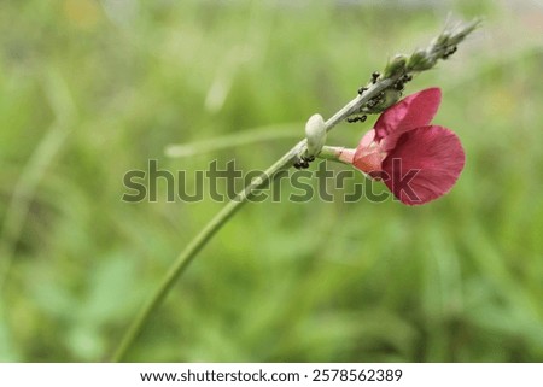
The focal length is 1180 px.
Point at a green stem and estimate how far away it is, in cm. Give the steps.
Position in the image: (202, 244)
Edge pixels: (112, 359), (303, 140)
Size in pixels = sqrt((303 - 112)**2 + (359 - 140)**2) = 291 px
Actual size ~ 5.0 cm
Depth = focal length * actual size / size in pixels = 1180 * 5.0 / 291 = 20.3 cm
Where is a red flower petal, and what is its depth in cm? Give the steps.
Position in the image: (424, 164)
Edge pixels: (392, 192), (456, 136)
Size in pixels = sqrt((456 - 392)**2 + (192 - 136)**2) = 85 px
Actual size ~ 1.4 cm
Depth = focal length * actual size / size in pixels = 1180 * 1.4 / 85 = 19.4 cm
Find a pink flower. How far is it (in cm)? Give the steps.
Position in the image: (410, 151)
Edge pixels: (383, 112), (443, 194)
Size in pixels = sqrt((443 - 383)**2 + (194 - 112)**2) = 102 px
Actual size ~ 1.7 cm
Depth = focal length * actual size / size in pixels = 1180 * 1.7 / 102 = 19.7 cm
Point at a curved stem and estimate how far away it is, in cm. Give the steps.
Position in the image: (286, 162)
Edge pixels: (112, 357), (478, 21)
Size in pixels = sqrt((478 - 112)**2 + (357 - 21)**2) = 497 px
Actual size ~ 8.0 cm
Depth = focal length * actual size / size in pixels = 1180 * 8.0 / 497 = 19.0 cm
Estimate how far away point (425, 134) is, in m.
0.193
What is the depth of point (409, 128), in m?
0.193
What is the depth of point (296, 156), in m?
0.191
